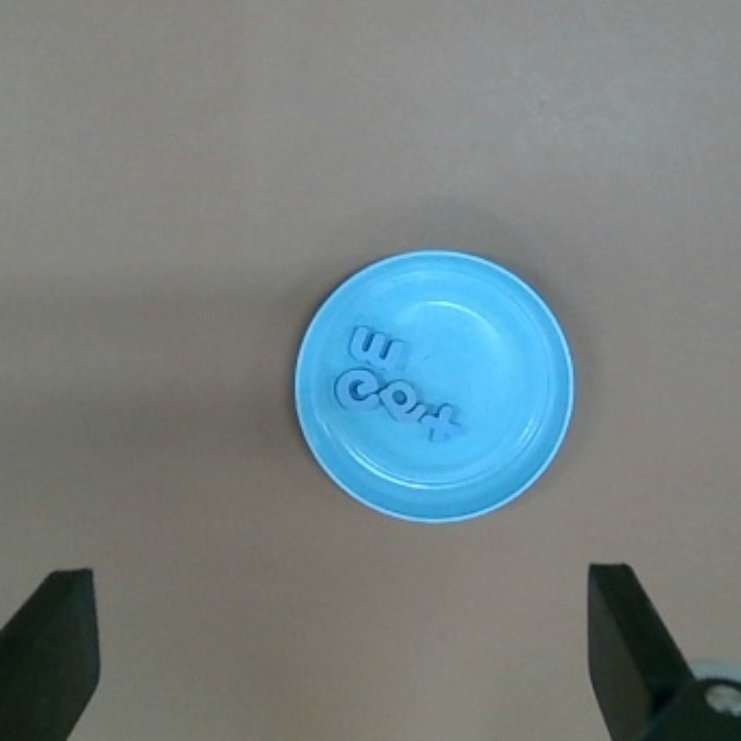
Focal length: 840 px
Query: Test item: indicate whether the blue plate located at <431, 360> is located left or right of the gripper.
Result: Right
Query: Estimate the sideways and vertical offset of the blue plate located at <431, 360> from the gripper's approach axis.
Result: Right by 4.1 centimeters; down by 5.3 centimeters
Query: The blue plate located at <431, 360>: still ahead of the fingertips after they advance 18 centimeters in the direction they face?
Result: Yes
